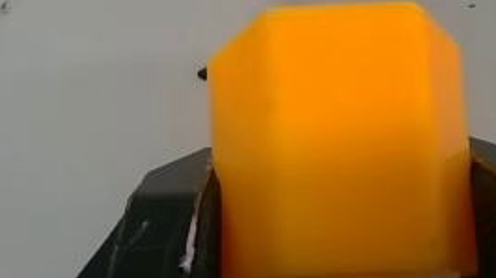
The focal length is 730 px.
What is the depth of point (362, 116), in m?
0.080
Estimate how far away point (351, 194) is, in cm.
7.8
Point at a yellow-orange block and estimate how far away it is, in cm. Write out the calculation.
Pixel: (338, 99)
Endpoints: (213, 154), (466, 139)
Apparent span = sqrt((466 - 213)^2 + (154 - 139)^2) = 253 px
Real span ≈ 3.0 cm
Depth = focal length * real span / apparent span = 730 * 3.0 / 253 = 8.7 cm
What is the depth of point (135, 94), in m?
0.106
